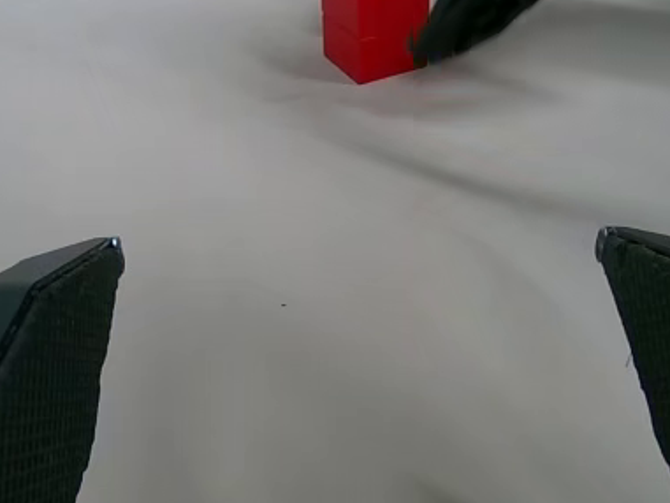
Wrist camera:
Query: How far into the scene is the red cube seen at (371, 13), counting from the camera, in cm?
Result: The red cube seen at (371, 13) sits about 24.7 cm away.
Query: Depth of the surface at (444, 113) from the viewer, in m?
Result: About 0.243 m.
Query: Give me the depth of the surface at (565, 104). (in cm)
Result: That's 24.3 cm.
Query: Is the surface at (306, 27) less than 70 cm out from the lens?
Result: yes
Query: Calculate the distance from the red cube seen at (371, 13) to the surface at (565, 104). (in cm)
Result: That's roughly 7.5 cm.
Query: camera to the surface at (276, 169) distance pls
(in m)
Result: Close to 0.221 m.
